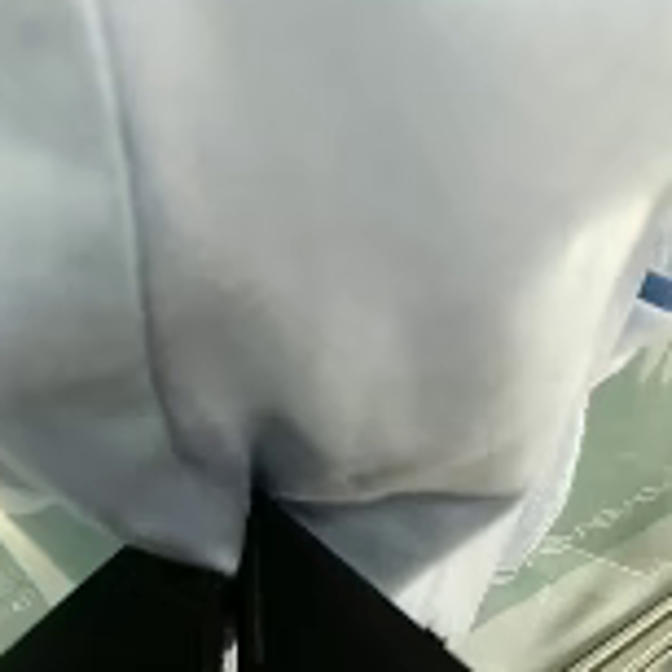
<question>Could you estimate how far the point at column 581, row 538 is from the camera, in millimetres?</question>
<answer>The estimated depth of the point at column 581, row 538 from the camera is 384 mm.</answer>
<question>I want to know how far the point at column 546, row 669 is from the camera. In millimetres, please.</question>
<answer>The point at column 546, row 669 lies at roughly 409 mm from the camera.</answer>
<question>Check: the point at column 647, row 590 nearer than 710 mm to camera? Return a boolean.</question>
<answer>True</answer>
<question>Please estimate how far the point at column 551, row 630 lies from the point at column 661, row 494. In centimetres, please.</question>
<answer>The real-world distance between the point at column 551, row 630 and the point at column 661, row 494 is approximately 7.4 cm.</answer>
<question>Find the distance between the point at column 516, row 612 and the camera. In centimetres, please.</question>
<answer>The point at column 516, row 612 appears at a camera distance of 36.5 cm.</answer>
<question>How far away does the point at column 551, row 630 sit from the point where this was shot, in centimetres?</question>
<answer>The point at column 551, row 630 lies at roughly 39.5 cm from the camera.</answer>
